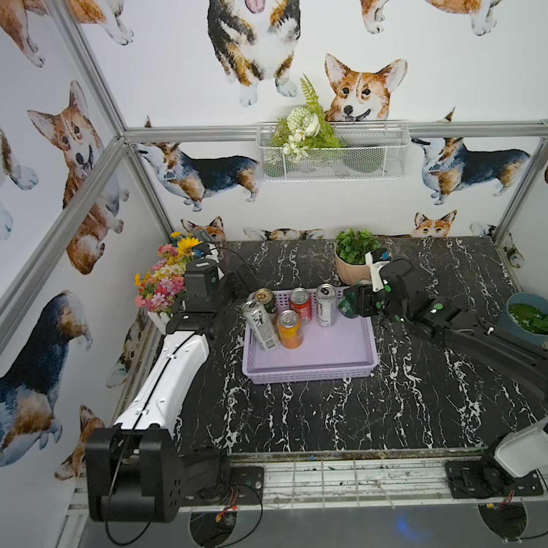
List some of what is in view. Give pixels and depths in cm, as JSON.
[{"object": "red soda can", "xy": [300, 301], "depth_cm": 94.3}, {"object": "orange soda can", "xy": [289, 327], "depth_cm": 89.5}, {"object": "white flower fern bouquet", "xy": [306, 128], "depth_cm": 78.9}]
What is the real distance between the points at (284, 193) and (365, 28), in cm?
51.1
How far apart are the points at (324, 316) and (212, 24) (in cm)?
75.7
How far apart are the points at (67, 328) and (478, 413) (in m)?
0.98
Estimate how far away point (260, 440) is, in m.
0.82
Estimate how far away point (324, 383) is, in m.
0.91
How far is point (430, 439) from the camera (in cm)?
81.6
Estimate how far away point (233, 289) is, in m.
0.75
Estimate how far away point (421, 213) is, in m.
1.20
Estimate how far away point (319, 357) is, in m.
0.98
